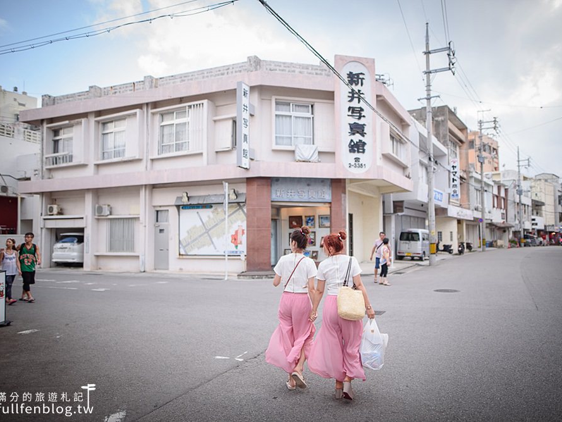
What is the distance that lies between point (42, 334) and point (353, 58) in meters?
16.6

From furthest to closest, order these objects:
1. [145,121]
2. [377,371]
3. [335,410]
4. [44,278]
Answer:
1. [145,121]
2. [44,278]
3. [377,371]
4. [335,410]

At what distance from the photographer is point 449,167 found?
36522 mm

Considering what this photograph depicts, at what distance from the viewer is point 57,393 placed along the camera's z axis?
15.1 ft

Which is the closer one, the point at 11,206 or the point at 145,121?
the point at 145,121

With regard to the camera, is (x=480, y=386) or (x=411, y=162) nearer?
(x=480, y=386)

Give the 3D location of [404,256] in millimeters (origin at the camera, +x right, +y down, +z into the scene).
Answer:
(8323, 3065, 27461)

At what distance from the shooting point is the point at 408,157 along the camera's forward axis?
25.5 m

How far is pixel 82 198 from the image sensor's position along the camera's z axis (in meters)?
22.9

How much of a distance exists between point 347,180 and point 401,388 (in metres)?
15.4

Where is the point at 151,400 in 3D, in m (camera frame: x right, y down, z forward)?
(-1.35, 1.97, 4.33)

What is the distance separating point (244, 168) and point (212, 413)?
46.5 feet

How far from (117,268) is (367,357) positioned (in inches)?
774

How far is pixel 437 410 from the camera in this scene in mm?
3906

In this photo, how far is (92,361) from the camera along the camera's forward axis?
224 inches

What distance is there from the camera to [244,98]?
17559mm

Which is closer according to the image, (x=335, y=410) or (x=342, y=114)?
(x=335, y=410)

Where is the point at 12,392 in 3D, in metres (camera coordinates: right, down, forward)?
(-2.97, 2.01, 4.65)

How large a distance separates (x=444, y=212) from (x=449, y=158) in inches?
199

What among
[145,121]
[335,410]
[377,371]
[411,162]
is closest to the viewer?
[335,410]

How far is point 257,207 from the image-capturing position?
18059 millimetres

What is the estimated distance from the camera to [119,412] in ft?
13.3

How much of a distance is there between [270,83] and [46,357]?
14.6 metres
